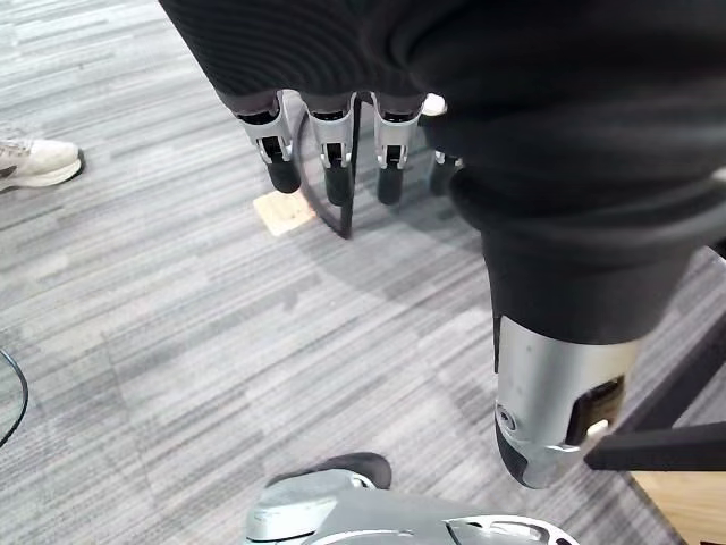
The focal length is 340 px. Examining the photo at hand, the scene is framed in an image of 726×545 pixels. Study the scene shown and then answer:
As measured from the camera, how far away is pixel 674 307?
2.390 feet

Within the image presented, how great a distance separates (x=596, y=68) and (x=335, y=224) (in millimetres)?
707

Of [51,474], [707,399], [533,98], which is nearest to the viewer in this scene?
[533,98]

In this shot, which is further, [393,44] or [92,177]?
[92,177]

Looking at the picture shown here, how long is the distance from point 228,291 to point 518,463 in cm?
62.4

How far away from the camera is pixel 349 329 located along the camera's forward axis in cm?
63.1

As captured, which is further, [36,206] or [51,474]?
[36,206]

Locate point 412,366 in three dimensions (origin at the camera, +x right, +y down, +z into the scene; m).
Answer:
(0.073, 0.149, 0.611)

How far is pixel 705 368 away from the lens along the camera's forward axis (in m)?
0.668

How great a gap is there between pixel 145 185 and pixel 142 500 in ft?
1.953

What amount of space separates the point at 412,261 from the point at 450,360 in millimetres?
214

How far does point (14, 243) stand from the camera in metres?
0.643

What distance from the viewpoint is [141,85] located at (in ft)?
2.848

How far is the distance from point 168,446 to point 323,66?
0.610m

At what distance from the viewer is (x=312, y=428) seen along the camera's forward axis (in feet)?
1.803

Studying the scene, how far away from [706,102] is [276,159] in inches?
5.55

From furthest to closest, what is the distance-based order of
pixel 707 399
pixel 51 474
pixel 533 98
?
pixel 707 399
pixel 51 474
pixel 533 98

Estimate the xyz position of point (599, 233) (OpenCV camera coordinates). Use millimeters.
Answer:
(38, -8, 57)

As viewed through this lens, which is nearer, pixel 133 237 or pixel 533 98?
pixel 533 98

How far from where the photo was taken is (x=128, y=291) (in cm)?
62.4

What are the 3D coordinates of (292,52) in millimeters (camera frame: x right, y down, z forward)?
(-17, -50, 75)

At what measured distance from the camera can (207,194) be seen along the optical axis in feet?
2.425

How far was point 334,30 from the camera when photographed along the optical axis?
0.068 metres
